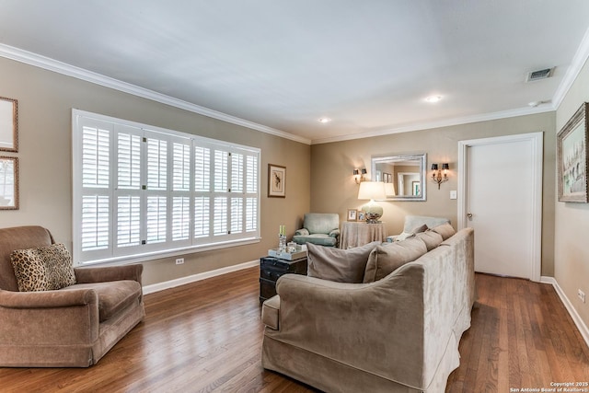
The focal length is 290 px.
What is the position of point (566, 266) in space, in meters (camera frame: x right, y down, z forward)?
(3.08, 0.79, 3.24)

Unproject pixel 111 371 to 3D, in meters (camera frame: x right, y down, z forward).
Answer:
(-1.27, 1.22, 2.00)

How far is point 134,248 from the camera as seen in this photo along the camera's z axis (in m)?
3.52

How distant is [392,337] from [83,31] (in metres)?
3.19

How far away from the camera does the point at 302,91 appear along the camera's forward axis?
11.8ft

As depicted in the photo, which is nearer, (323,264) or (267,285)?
(323,264)

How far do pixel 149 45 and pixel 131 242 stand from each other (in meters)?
2.23

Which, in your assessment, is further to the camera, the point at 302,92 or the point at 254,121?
the point at 254,121

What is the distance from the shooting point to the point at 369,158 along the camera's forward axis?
5.67 metres

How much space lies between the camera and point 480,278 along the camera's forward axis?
4.35 metres

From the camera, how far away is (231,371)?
2012 mm

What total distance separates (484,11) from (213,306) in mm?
3603

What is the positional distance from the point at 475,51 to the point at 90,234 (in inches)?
168

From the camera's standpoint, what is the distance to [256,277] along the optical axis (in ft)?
14.4

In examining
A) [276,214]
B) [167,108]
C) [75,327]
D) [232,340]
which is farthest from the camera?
[276,214]

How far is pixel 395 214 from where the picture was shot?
5355mm

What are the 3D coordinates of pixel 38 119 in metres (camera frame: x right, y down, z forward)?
(-2.53, -0.76, 2.83)

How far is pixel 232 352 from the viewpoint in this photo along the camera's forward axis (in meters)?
2.26

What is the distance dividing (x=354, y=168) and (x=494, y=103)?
254 cm

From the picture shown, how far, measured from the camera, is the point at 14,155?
268 centimetres

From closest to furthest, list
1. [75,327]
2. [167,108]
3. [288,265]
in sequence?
1. [75,327]
2. [288,265]
3. [167,108]

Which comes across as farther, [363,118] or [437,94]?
[363,118]

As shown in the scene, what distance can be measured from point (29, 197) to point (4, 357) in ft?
4.77
